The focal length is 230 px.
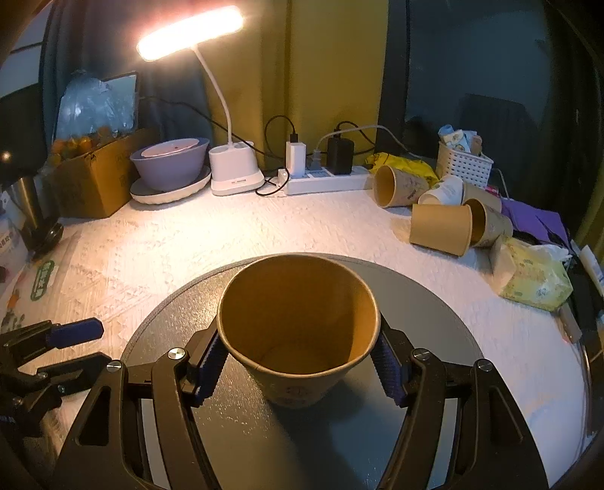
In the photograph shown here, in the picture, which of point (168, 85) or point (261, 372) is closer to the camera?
point (261, 372)

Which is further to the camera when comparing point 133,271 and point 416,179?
point 416,179

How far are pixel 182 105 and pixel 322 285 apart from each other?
489mm

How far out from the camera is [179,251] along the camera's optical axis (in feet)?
0.877

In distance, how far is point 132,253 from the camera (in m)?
0.257

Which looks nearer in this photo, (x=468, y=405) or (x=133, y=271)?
(x=468, y=405)

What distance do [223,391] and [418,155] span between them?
1.895 ft

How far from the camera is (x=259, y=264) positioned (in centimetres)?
11.9

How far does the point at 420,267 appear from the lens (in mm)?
249

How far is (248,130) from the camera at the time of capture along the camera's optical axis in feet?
1.334

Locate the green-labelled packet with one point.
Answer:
(43, 281)

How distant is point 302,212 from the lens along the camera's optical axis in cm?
35.4

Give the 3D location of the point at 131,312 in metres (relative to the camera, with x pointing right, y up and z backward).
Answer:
(-0.170, -0.067, -0.185)

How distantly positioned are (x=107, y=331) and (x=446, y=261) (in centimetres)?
39.7

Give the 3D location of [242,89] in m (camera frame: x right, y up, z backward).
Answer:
(-0.102, 0.287, -0.344)

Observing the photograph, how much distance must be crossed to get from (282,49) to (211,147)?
0.811 feet

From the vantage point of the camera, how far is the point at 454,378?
0.060 meters

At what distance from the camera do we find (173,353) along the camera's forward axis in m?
0.071
